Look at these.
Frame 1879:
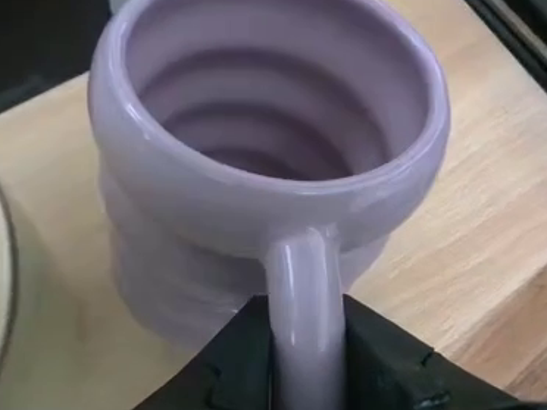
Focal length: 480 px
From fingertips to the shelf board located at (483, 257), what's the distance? It's 0.153 m.
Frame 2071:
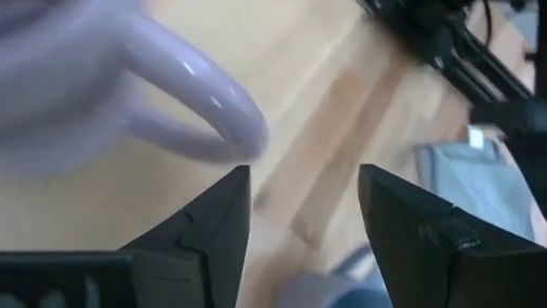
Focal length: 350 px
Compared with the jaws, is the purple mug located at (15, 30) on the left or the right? Looks like left.
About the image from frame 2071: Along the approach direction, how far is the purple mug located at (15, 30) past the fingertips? 0.068 m ahead.
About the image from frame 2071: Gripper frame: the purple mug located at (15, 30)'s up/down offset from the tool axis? Nudge it 0.037 m up.
